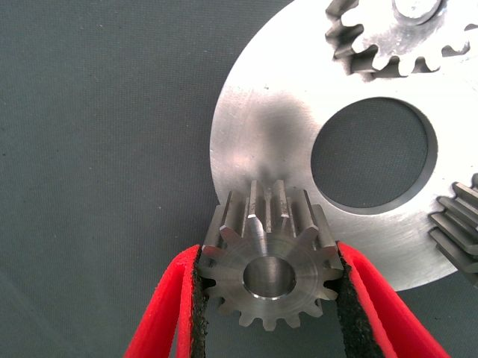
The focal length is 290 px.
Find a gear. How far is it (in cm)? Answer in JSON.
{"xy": [269, 257], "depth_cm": 8.6}
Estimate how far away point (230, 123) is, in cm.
11.5
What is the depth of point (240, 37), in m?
0.11
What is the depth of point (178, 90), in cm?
12.1
